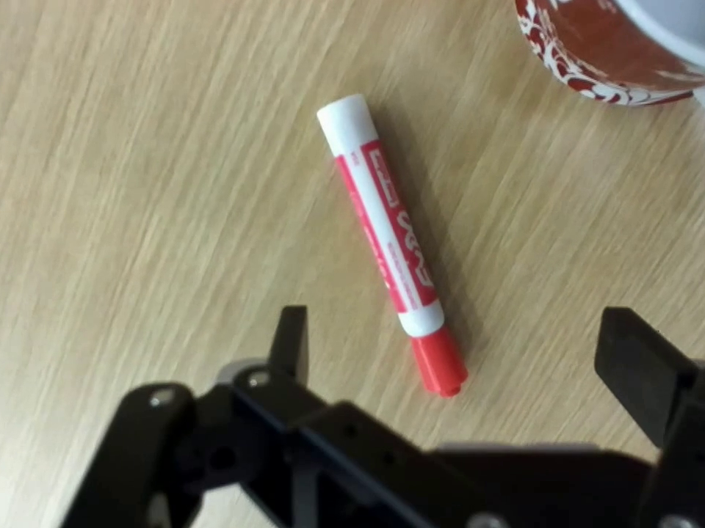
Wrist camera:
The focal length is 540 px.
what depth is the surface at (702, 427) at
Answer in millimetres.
About 93 mm.
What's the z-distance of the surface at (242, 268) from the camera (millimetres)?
About 232 mm.
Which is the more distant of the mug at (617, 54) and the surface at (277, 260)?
The surface at (277, 260).
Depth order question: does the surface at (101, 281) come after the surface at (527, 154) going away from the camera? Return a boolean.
True
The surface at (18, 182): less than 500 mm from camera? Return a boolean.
True
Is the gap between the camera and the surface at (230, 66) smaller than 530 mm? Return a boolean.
True
